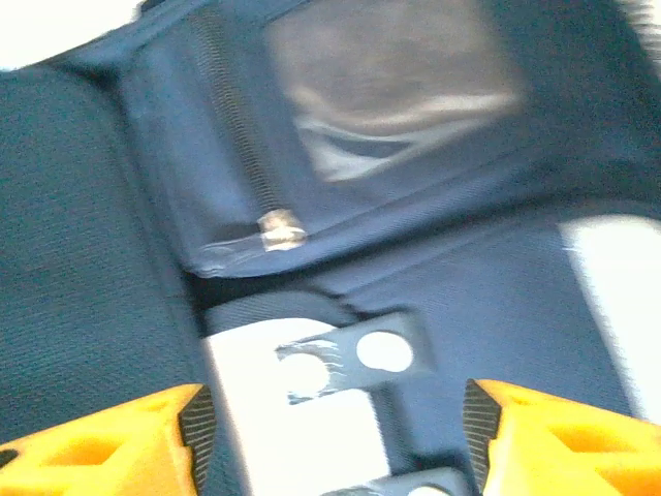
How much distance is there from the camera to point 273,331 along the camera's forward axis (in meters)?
0.168

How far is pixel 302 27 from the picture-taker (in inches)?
6.36

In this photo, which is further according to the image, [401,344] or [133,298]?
[133,298]

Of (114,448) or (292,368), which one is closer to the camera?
(114,448)

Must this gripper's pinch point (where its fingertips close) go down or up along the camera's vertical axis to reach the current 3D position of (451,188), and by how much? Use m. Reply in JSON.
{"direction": "up", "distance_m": 0.055}

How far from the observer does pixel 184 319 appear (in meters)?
0.187

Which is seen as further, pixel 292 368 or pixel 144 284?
pixel 144 284

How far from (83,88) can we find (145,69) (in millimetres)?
38

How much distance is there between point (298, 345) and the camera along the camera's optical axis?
16.5 centimetres

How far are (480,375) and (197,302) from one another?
0.407ft

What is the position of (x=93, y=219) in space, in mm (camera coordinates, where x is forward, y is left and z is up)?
(197, 118, 14)

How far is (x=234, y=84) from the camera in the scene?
6.47 inches

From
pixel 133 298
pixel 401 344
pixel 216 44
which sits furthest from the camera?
pixel 133 298

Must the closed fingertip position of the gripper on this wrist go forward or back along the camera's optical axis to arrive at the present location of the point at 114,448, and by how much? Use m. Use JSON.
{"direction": "back", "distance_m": 0.021}

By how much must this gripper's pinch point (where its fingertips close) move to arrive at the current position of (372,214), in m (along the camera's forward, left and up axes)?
(0.050, -0.013, 0.047)

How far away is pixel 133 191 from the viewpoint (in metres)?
0.196

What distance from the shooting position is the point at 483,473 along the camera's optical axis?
0.084 meters

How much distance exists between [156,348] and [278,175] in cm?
10.0

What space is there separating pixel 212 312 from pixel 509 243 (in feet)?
0.410

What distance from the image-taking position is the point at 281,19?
16.3 cm

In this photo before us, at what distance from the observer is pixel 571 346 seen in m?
0.131

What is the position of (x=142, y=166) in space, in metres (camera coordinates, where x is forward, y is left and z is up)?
(0.191, 0.091, 0.039)

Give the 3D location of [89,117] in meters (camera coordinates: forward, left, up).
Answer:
(0.196, 0.120, 0.064)

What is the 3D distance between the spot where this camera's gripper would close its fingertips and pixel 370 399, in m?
0.069

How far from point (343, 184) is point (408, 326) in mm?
58

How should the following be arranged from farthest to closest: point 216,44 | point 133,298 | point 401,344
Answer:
point 133,298 → point 216,44 → point 401,344
